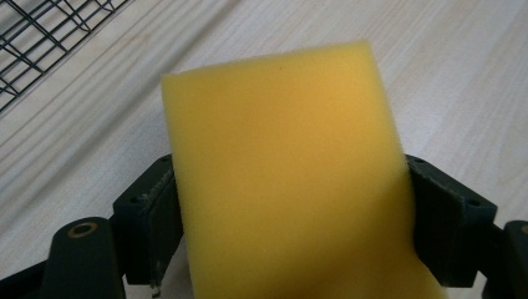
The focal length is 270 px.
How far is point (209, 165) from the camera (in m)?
0.08
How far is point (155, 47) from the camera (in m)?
0.12
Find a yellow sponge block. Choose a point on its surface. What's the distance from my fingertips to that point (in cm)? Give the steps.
Where the fingertips would meet: pixel (288, 165), depth ≈ 11.2 cm
Yellow sponge block: pixel (292, 176), depth ≈ 7.6 cm
Ahead = object depth − fingertip depth = 7.6 − 11.2 = -3.6 cm
Right of the fingertips ≈ -0.2 cm
Down from the fingertips ≈ 0.1 cm
Total distance = √(ahead² + right² + down²) = √((-3.6)² + (-0.2)² + 0.1²) = 3.6 cm
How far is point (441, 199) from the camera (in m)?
0.07
